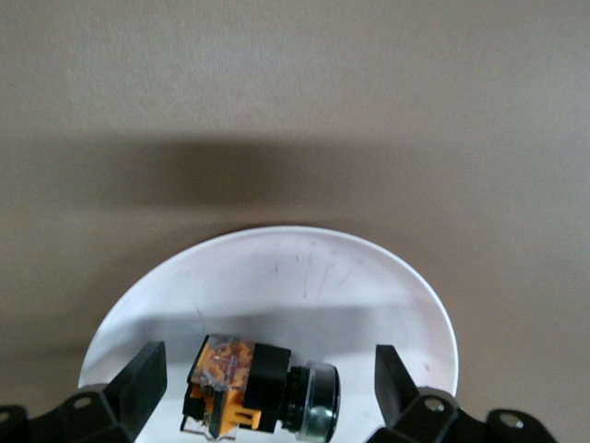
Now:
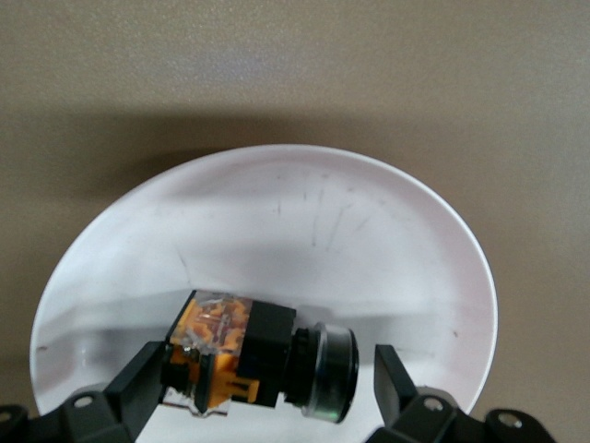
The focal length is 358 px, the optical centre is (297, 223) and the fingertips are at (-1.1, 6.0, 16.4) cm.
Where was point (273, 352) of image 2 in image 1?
[272, 387]
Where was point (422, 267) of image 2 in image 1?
[395, 313]
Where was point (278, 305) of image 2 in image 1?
[276, 347]
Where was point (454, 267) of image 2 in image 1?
[421, 315]
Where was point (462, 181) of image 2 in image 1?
[425, 243]
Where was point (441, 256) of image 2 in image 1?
[410, 304]
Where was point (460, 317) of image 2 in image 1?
[429, 355]
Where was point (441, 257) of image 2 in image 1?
[410, 305]
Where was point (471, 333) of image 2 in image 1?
[439, 368]
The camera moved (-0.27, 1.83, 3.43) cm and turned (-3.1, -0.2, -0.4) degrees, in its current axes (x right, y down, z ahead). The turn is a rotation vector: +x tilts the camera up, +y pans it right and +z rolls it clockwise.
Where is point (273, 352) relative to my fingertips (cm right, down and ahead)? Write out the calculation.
Match in image 1: (272, 387)
Lens distortion: small, but the parallax is too slight for a reliable depth
Depth ≈ 12.3 cm
Right of the camera = (x - centre x) · depth / focal length = (273 - 297) · 12.3 / 358 = -0.8 cm
Down from the camera = (y - centre y) · depth / focal length = (352 - 223) · 12.3 / 358 = 4.4 cm
Offset = (right, down, depth) - fingertips = (-0.8, 4.4, 12.3) - (-1.1, 6.0, 16.4) = (0.3, -1.6, -4.1) cm
Would closing now pinch that exact spot? no
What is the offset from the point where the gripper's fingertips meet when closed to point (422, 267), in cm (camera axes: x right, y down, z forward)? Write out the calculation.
Match in image 1: (395, 313)
Lens distortion: small
Without the rotation = (395, 313) rotated by (3.1, 0.2, 0.4) degrees = (395, 293)
Disparity in x = 395 - 422 = -27 px
Pixels from centre = 395 - 297 = 98 px
Depth = (focal length · move right - pixels from centre · move ahead) / disparity = (358 · (-0.27) - 98 · 3.43) / (-27) = (-96.66 - 336.14) / (-27) = -432.8 / (-27) = 16.0 cm
Right of the camera = (x - centre x) · depth / focal length = (422 - 297) · 16.0 / 358 = 5.6 cm
Down from the camera = (y - centre y) · depth / focal length = (267 - 223) · 16.0 / 358 = 2.0 cm
Offset = (right, down, depth) - fingertips = (5.6, 2.0, 16.0) - (-1.1, 6.0, 16.4) = (6.7, -4.0, -0.4) cm
Would closing now pinch that exact spot? no
